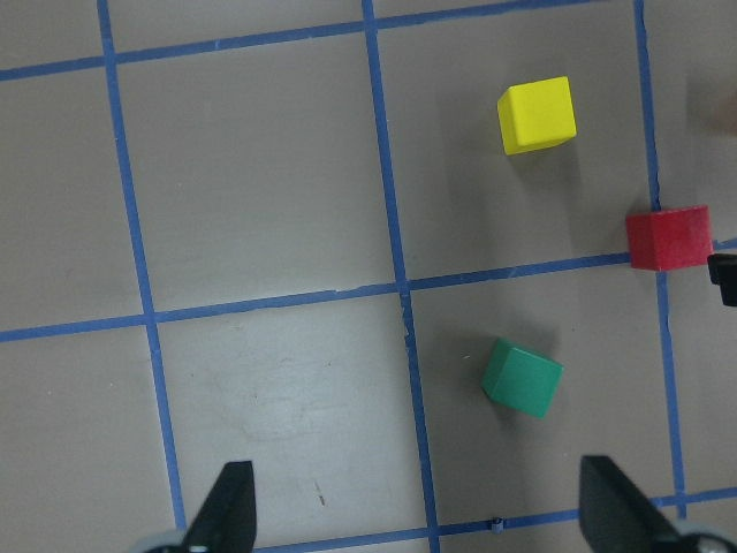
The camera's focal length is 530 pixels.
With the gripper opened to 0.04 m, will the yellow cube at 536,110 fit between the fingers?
no
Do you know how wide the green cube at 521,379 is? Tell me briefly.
My estimate is 0.059 m.
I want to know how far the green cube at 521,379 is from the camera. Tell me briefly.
The camera is 0.455 m from the green cube at 521,379.
